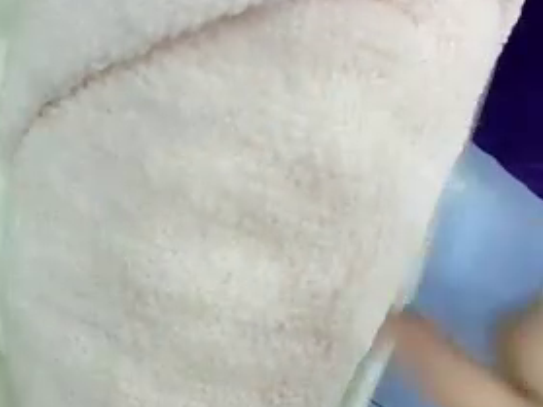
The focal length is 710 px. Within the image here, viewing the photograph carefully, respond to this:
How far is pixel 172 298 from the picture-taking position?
9.2 cm

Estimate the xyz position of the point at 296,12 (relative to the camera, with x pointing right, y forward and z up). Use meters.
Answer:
(0.004, 0.085, 0.023)

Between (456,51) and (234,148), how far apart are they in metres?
0.032

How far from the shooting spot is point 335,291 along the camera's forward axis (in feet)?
0.314

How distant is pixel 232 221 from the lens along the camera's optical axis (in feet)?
0.296

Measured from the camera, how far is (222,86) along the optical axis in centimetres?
8.7

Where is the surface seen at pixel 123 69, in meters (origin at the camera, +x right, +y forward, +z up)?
(-0.019, 0.089, 0.018)

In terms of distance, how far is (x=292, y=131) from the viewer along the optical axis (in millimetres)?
88

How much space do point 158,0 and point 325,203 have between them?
0.033m

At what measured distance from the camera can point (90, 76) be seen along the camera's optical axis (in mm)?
90

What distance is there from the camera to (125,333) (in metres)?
0.093

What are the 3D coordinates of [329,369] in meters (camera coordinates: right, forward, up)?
(0.009, 0.101, -0.024)

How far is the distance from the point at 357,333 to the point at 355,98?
3.4 centimetres

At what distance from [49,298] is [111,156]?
23mm

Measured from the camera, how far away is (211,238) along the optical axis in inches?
3.56

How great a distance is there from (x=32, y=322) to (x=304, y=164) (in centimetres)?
4.5

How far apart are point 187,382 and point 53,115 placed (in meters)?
0.041

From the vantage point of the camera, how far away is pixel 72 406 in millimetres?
96
